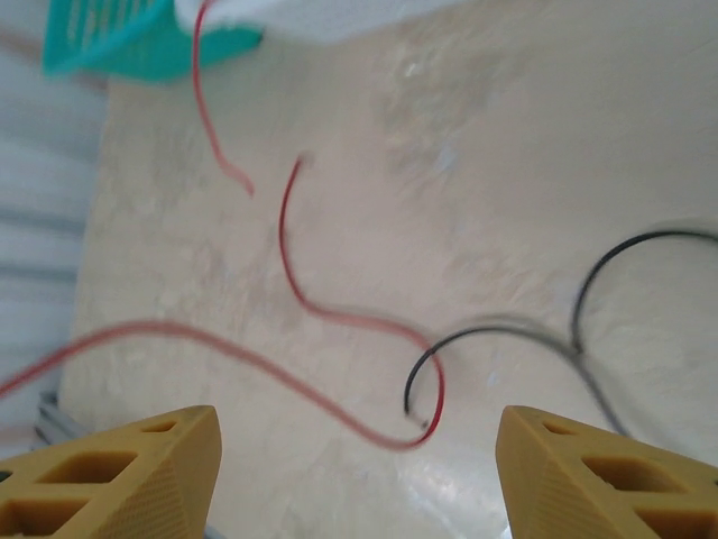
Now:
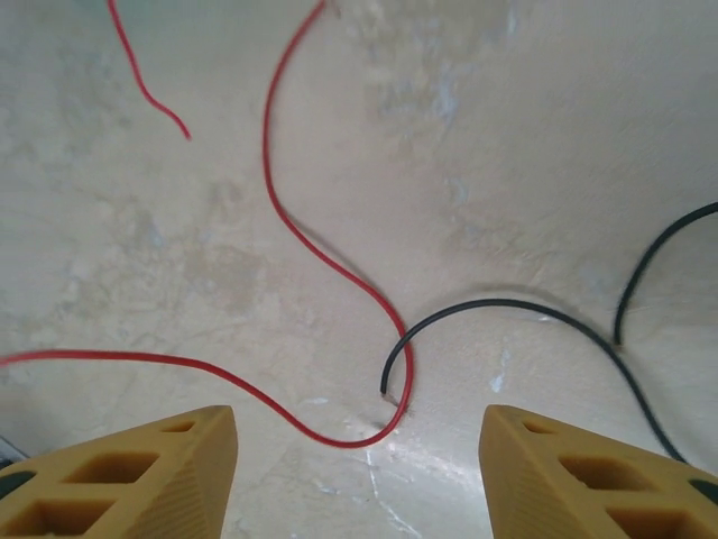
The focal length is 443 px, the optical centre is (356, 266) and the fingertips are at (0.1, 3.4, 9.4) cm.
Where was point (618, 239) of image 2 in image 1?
[576, 259]
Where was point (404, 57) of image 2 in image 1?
[414, 126]
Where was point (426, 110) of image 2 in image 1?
[432, 165]
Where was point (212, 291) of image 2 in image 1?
[270, 313]
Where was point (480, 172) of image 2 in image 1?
[473, 211]
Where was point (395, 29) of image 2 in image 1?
[406, 106]
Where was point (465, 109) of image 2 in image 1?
[460, 163]
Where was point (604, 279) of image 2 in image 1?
[568, 289]
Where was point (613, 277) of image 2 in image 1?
[574, 288]
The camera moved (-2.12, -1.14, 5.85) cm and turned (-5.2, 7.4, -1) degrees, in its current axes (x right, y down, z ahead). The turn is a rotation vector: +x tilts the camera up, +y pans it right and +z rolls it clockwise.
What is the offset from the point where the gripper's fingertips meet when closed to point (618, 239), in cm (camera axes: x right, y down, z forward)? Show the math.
Same point in image 1: (576, 259)
Lens distortion: small
Corrected for the turn = (576, 259) rotated by (5.2, -7.4, 1) degrees = (510, 223)
Disparity in x = 510 − 618 = -108 px
Pixels from centre = 510 − 356 = 154 px
Depth = (focal length × move right − pixels from centre × move ahead) ÷ disparity = (443 × (-2.12) − 154 × 5.85) ÷ (-108) = (-939.16 − 900.9) ÷ (-108) = -1840.06 ÷ (-108) = 17.0 cm
Right of the camera ≈ 10.2 cm
Down from the camera ≈ -1.0 cm
Offset = (right, down, depth) − fingertips = (10.2, -1.0, 17.0) − (0.1, 3.4, 9.4) = (10.1, -4.4, 7.6) cm
Between the fingers? no
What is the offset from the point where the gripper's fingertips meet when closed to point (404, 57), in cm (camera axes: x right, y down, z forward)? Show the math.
Same point in image 1: (414, 126)
Lens distortion: small
Corrected for the turn = (414, 126) rotated by (5.2, -7.4, 1) degrees = (360, 82)
Disparity in x = 360 − 404 = -44 px
Pixels from centre = 360 − 356 = 4 px
Depth = (focal length × move right − pixels from centre × move ahead) ÷ disparity = (443 × (-2.12) − 4 × 5.85) ÷ (-44) = (-939.16 − 23.4) ÷ (-44) = -962.56 ÷ (-44) = 21.9 cm
Right of the camera = (x − centre x) × depth ÷ focal length = (404 − 356) × 21.9 ÷ 443 = 2.4 cm
Down from the camera = (y − centre y) × depth ÷ focal length = (57 − 266) × 21.9 ÷ 443 = -10.3 cm
Offset = (right, down, depth) − fingertips = (2.4, -10.3, 21.9) − (0.1, 3.4, 9.4) = (2.3, -13.7, 12.5) cm
Between the fingers? no
